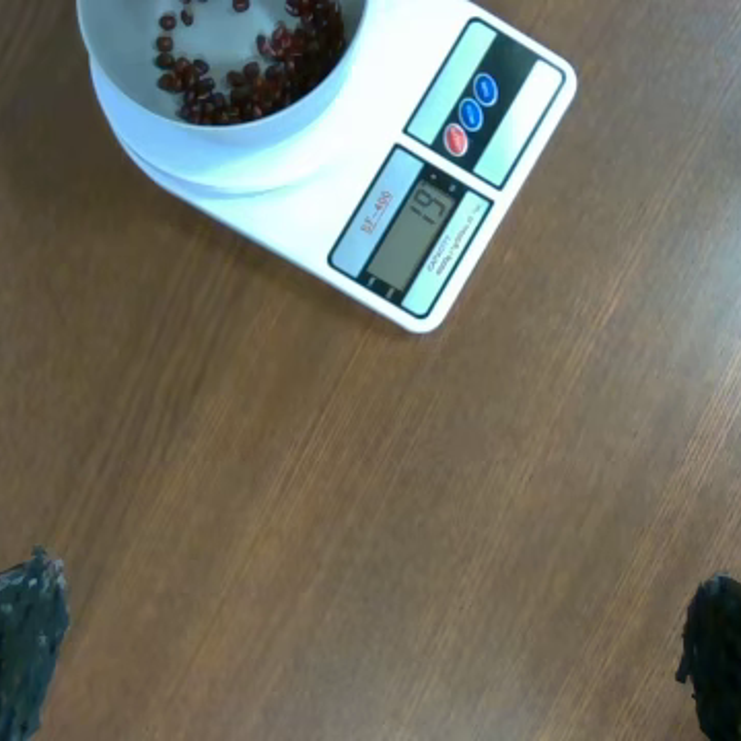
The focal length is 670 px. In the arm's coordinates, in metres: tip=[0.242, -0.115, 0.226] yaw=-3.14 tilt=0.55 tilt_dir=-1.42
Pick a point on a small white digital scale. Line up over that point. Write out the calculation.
Small white digital scale: at (410, 163)
Going straight down, the gripper lands at: (424, 484)
Gap right in the picture ≈ -0.008 m
Gap up in the picture ≈ 0.155 m
Picture right, in the arm's axes = (cos(yaw), sin(yaw)) = (cos(-3.14), sin(-3.14)) = (-1.000, -0.002)
Picture up, in the arm's axes = (-sin(yaw), cos(yaw)) = (0.002, -1.000)
Move = gap right × picture right + gap up × picture up = -0.008 × (-1.000, -0.002) + 0.155 × (0.002, -1.000) = (0.008, -0.155) m
Target = tip + move = (0.242, -0.115) + (0.008, -0.155) = (0.250, -0.270) m
Length of the move = √(0.008² + (-0.155)²) = 0.155 m
Lined up already (within 0.02 m)? 0.155 ≥ 0.02, so no
